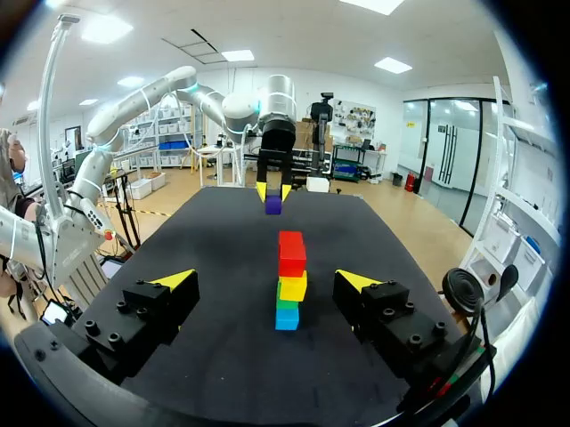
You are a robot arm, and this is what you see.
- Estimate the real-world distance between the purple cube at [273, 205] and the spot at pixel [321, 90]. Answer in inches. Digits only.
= 179.8
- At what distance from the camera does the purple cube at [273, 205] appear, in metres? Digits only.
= 0.368
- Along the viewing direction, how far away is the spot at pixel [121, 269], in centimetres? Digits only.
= 28.4
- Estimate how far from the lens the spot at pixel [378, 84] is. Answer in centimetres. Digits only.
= 351.1
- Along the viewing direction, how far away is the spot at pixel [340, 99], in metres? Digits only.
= 3.825
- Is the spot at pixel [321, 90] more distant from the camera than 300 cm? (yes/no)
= yes
